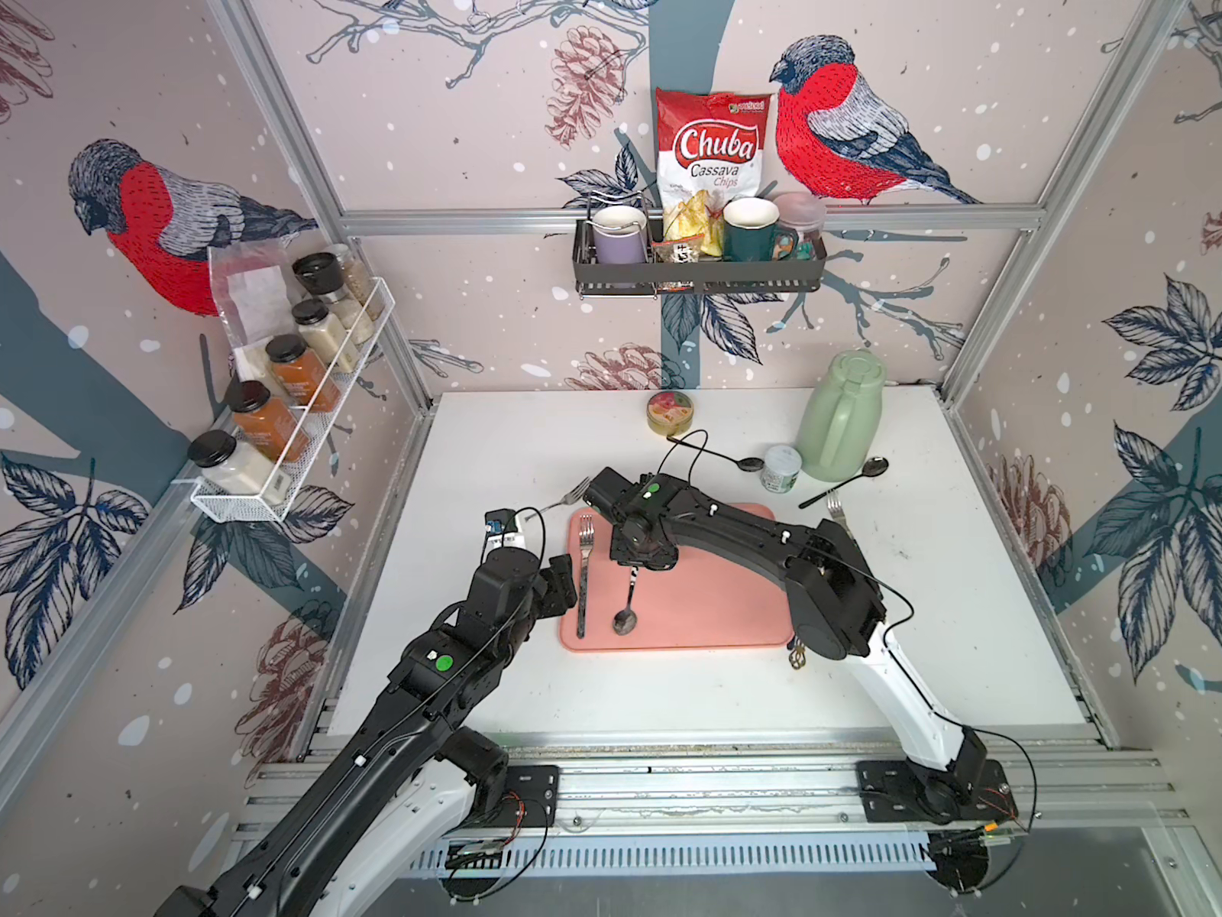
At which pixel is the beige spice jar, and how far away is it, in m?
(324, 336), 0.774 m
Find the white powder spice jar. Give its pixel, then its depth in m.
(230, 468), 0.612 m
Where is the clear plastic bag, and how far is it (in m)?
(257, 312), 0.720 m
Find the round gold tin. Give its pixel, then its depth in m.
(669, 414), 1.158 m
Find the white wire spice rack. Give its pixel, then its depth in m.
(253, 483), 0.634 m
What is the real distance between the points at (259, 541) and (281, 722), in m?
0.27
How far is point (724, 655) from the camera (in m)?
0.87
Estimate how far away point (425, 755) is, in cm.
49.6
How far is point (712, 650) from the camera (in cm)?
87.4
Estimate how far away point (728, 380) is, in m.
1.26
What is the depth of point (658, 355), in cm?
122.5
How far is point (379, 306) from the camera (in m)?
0.92
